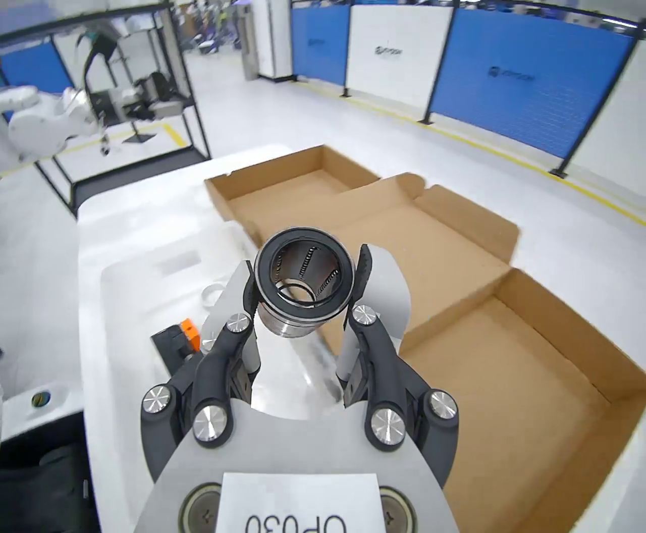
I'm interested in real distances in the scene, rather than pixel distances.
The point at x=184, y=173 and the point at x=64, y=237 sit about 5.5 feet from each other.
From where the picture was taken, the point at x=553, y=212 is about 5.2 feet away.
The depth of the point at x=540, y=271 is 4.1 feet.
